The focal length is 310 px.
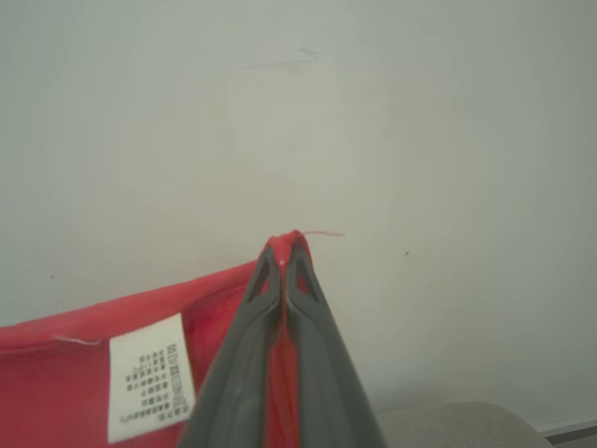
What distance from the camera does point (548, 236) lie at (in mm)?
467

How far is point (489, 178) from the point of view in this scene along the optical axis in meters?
0.44

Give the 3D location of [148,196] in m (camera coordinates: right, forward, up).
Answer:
(-0.222, 0.448, 0.041)

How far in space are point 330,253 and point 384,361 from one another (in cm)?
23.1

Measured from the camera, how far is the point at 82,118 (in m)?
0.40

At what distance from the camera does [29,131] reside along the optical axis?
1.321ft

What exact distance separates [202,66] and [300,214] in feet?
0.75

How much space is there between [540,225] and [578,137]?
134 millimetres

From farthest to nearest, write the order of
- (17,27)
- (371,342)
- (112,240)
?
(371,342) → (112,240) → (17,27)

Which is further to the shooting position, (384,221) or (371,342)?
(371,342)

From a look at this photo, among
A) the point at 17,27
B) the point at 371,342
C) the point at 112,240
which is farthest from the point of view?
the point at 371,342

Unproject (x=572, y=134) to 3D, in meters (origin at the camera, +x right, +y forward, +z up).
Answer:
(0.364, 0.398, 0.120)

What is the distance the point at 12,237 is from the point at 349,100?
548 mm

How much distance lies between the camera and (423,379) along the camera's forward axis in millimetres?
537

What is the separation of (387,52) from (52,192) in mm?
502

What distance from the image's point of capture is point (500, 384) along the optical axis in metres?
0.54

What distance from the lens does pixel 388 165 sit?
43.2cm

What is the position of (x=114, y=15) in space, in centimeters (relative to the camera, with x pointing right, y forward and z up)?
(-21.4, 35.8, 24.3)

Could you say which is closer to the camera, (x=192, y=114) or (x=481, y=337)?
(x=192, y=114)

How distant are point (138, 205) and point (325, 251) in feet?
0.96

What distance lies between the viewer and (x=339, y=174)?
0.44 metres

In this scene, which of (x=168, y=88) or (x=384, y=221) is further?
(x=384, y=221)

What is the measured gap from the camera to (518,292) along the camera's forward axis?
1.629ft
